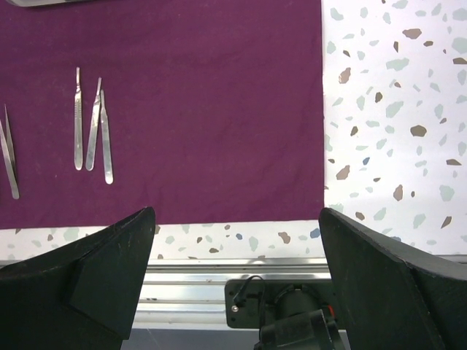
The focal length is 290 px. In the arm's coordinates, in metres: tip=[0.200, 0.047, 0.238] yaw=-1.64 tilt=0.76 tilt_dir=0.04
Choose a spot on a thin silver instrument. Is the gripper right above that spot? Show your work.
Thin silver instrument: at (7, 141)
Spot straight below the gripper: (256, 171)
Error right in the picture ≈ -0.350 m
Error up in the picture ≈ 0.040 m
Picture right, in the arm's axes = (cos(yaw), sin(yaw)) = (cos(-1.64), sin(-1.64)) = (-0.069, -0.998)
Picture up, in the arm's axes = (-sin(yaw), cos(yaw)) = (0.998, -0.069)
Move = error right × picture right + error up × picture up = -0.350 × (-0.069, -0.998) + 0.040 × (0.998, -0.069) = (0.064, 0.347) m
New position = tip + move = (0.200, 0.047) + (0.064, 0.347) = (0.264, 0.394) m
Length of the move = √(0.064² + 0.347²) = 0.353 m
Lined up (within 0.02 m)? 0.353 ≥ 0.02, so no
